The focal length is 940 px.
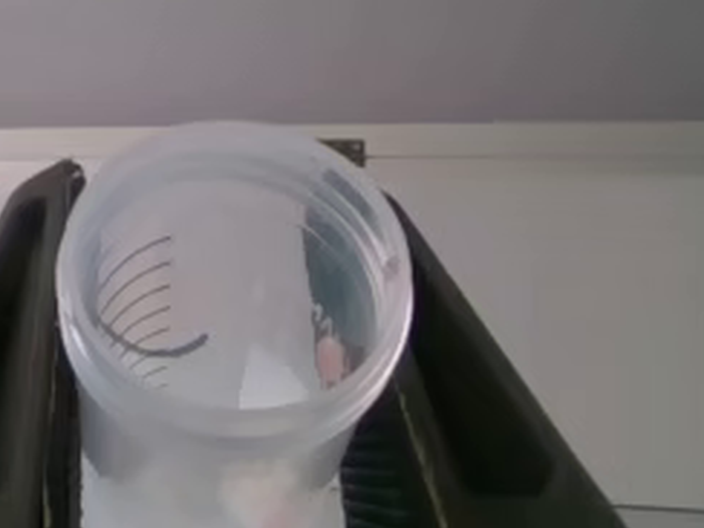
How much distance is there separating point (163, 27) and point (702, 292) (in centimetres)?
57.2

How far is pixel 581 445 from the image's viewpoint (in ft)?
3.332

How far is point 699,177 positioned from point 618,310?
148 mm

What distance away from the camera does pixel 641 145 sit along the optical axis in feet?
2.737

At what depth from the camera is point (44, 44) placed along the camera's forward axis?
0.985m

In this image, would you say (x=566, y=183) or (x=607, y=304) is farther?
(x=607, y=304)

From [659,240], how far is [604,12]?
0.896ft

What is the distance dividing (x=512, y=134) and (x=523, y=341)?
0.212m

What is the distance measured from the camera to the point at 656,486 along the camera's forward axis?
1.043 metres

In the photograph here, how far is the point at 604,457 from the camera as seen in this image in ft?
3.357

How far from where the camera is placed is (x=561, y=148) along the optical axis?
32.61 inches

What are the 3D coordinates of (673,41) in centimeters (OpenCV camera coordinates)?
(30.9, -22.4, 103.4)

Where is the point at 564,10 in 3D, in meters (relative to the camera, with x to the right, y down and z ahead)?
(0.203, -0.256, 1.010)

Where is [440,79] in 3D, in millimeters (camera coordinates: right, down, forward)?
(86, -196, 1034)

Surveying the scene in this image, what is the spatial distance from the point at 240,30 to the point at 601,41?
0.363 meters

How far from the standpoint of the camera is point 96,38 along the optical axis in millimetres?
986

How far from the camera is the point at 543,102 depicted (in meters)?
1.055

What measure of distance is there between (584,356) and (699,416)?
13.0cm

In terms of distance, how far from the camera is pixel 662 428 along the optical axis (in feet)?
3.290
